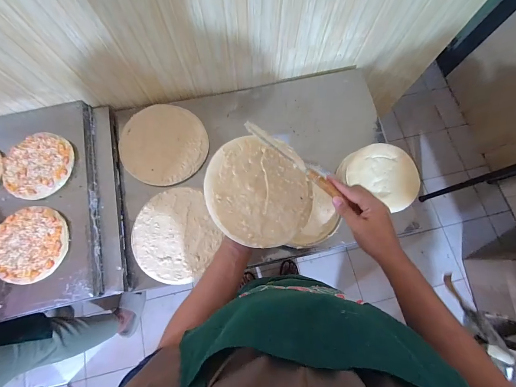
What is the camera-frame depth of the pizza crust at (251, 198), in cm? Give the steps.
Edges: (255, 136), (255, 248)
Actual span across the view ≈ 19.5 cm
Apparent span = 248 − 136 = 112 px
Focal length ≈ 250 px
Distance = focal length × actual span ÷ apparent span = 250 × 19.5 ÷ 112 = 43.5 cm
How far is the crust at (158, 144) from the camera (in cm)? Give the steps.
Edges: (118, 144), (209, 144)
Actual span across the view ≈ 29.8 cm
Apparent span = 209 − 118 = 91 px
Distance = focal length × actual span ÷ apparent span = 250 × 29.8 ÷ 91 = 81.9 cm
